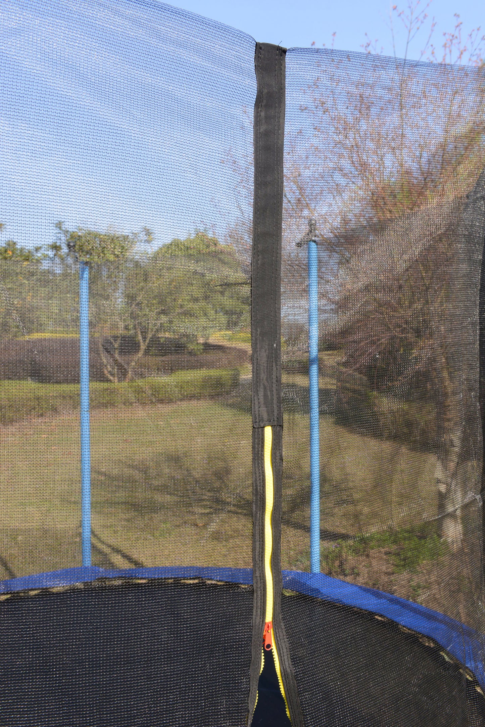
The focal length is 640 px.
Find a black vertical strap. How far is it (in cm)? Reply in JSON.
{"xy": [268, 235], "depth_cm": 148.0}
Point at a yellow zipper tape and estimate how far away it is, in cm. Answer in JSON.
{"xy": [269, 547], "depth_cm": 146.0}
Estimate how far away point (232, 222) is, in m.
1.48
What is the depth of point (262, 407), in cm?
146.0
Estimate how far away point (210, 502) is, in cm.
149.2
